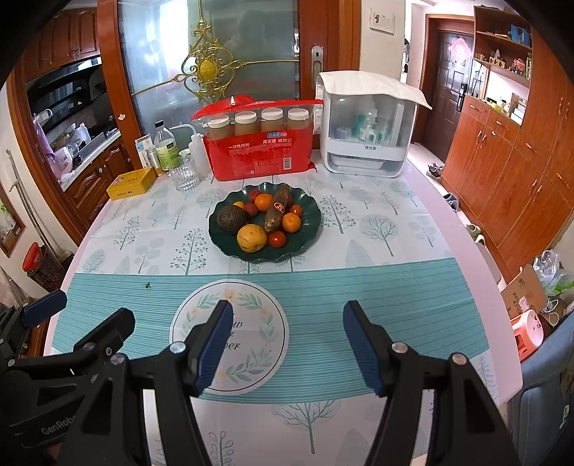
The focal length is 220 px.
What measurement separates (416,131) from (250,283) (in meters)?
3.442

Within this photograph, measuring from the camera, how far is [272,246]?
42.4 centimetres

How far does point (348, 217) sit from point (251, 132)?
0.317 meters

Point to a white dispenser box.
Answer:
(366, 125)

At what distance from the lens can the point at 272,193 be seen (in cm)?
52.6

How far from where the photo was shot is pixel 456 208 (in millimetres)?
1540

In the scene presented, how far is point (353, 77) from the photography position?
0.410 m

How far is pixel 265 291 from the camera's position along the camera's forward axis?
375mm

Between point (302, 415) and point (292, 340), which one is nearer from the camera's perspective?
point (302, 415)

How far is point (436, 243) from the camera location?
1.420ft

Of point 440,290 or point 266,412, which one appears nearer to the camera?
point 266,412

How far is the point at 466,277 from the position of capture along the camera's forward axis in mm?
366

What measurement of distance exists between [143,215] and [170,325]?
364 mm

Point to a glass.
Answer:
(183, 173)

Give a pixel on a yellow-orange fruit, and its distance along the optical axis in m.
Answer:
[252, 238], 0.392 m

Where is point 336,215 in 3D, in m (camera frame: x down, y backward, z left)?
(-0.072, -0.496, -0.113)

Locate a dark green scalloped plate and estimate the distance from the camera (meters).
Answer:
[308, 229], 0.441 meters

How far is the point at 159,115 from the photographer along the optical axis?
59.0 centimetres

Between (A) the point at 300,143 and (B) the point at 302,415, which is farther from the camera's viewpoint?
(A) the point at 300,143

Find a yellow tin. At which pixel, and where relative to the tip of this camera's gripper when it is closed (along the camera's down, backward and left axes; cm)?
(131, 183), offset (-24.7, -44.2, 52.3)

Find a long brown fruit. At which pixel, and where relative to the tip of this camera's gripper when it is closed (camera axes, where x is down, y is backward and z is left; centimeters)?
(277, 208), offset (-11.4, -31.3, 2.2)

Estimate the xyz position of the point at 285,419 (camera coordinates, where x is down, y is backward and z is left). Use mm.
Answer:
(243, -237, 3)

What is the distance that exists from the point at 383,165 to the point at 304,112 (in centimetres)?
28.1
